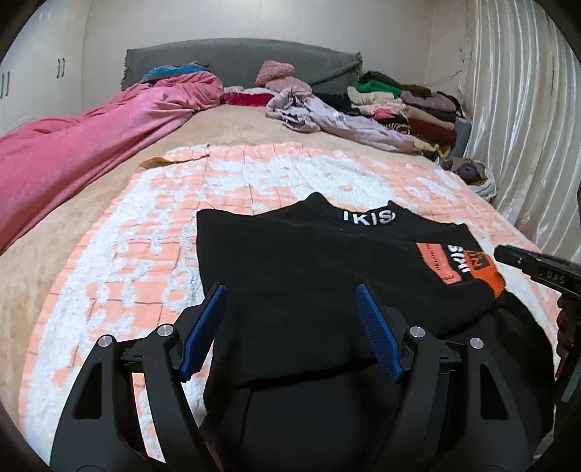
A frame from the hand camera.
sensor-to-point (304, 337) distance	13.5 centimeters.
lens-to-point (198, 241) distance	19.2 centimeters.
point (110, 166) camera depth	39.2 centimeters.
farther from camera (point (332, 60) vs point (285, 261))	Point (332, 60).
point (267, 309) distance from lens	15.1 centimeters.
estimated depth of point (309, 268)	18.5 centimeters.
Distance (point (267, 309), point (332, 60))	214.2 centimeters.
